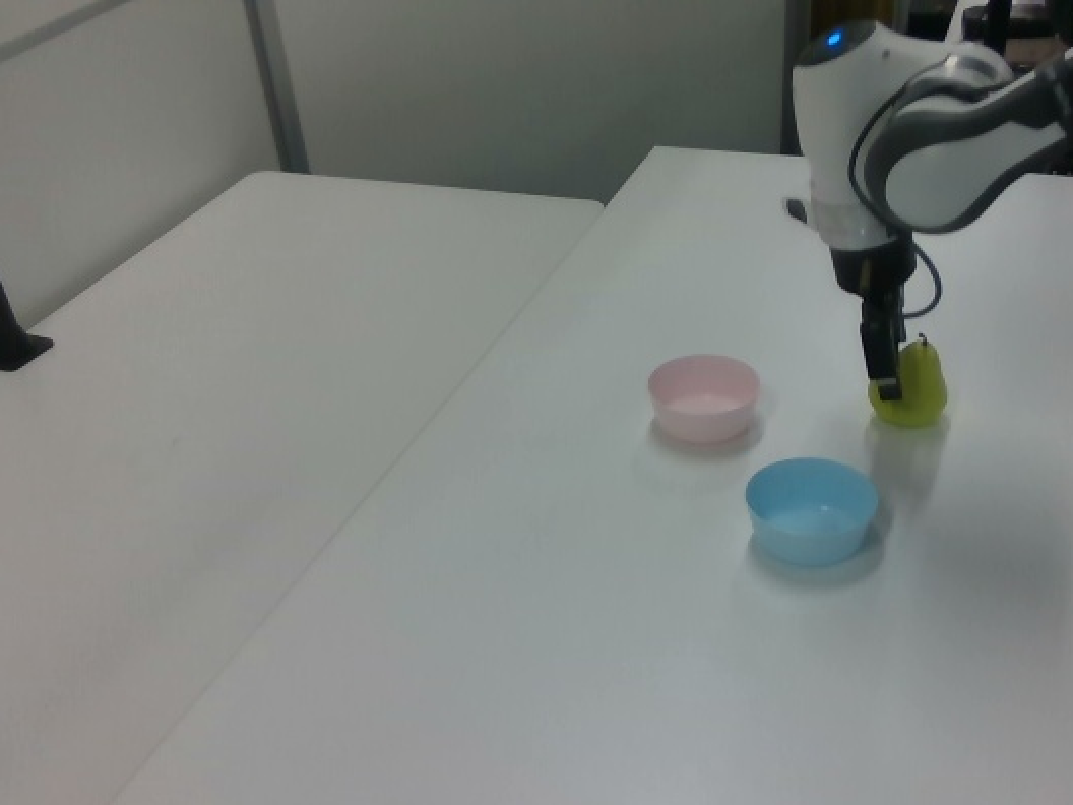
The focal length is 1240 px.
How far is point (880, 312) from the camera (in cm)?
114.6
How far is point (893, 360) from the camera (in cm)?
114.3
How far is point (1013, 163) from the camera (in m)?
0.924
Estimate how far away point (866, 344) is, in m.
1.141
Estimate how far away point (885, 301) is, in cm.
114.4
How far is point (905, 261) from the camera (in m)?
1.127
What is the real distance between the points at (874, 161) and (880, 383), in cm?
27.1
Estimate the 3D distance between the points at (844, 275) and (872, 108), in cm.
16.9
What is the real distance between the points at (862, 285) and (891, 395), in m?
0.118
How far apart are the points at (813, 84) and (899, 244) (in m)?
0.176
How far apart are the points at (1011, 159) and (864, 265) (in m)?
0.215
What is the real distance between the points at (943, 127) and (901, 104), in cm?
7.0
